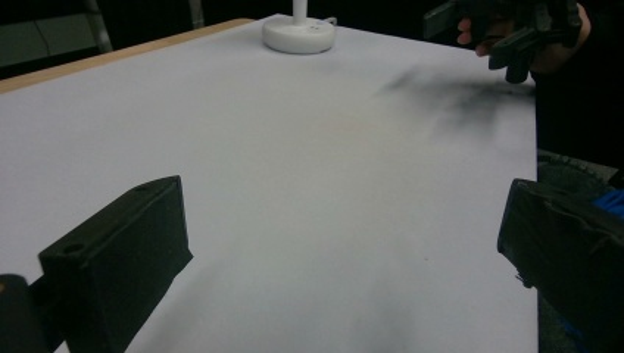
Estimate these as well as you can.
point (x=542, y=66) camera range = 15.1 in
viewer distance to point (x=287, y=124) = 12.6 in
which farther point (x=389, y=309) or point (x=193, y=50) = Point (x=193, y=50)
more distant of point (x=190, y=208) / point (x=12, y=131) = Point (x=12, y=131)
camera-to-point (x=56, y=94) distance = 13.5 in
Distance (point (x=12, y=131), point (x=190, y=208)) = 8.0 in
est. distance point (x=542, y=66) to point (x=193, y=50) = 18.5 in
